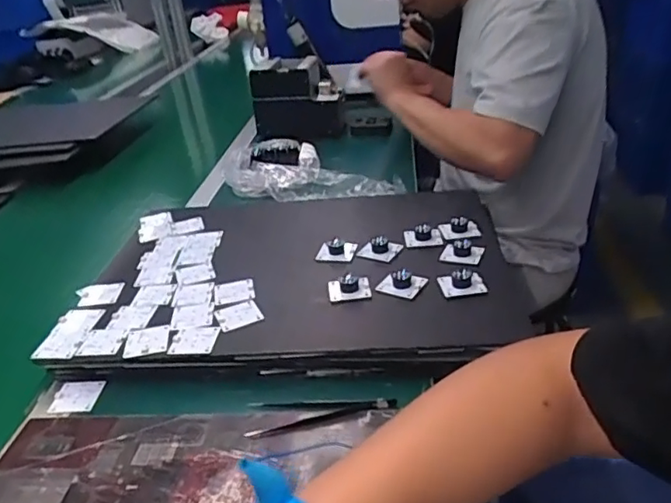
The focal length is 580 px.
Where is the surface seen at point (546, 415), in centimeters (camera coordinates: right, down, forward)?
(13.1, 10.2, 36.0)

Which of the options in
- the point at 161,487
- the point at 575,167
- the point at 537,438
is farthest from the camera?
the point at 575,167

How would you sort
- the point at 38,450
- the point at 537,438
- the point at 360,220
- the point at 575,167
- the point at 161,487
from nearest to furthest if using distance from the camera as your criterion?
1. the point at 537,438
2. the point at 161,487
3. the point at 38,450
4. the point at 360,220
5. the point at 575,167

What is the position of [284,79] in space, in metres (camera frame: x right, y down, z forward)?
(-0.104, -0.353, 1.193)

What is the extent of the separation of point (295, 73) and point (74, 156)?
476 millimetres

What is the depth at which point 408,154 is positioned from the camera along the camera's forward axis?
133.8 centimetres

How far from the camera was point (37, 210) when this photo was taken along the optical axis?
1052 millimetres

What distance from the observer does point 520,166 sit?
0.897m

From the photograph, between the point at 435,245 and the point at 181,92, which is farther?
the point at 181,92

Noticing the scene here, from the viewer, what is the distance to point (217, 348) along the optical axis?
1.826 feet

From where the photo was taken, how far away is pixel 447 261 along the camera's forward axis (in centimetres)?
67.2

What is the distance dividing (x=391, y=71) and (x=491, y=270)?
382mm

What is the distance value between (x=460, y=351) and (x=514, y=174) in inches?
17.75

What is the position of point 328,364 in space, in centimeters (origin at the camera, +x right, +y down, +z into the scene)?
(-0.6, 10.8, 55.6)

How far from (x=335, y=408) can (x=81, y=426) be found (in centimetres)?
23.9

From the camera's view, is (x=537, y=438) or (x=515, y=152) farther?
(x=515, y=152)

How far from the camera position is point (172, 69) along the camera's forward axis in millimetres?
2313

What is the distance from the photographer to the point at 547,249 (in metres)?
1.066

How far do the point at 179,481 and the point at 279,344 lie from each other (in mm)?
149

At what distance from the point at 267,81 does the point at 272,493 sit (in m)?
1.005

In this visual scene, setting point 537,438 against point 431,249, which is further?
point 431,249

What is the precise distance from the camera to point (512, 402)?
1.170 ft

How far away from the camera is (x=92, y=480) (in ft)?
1.583
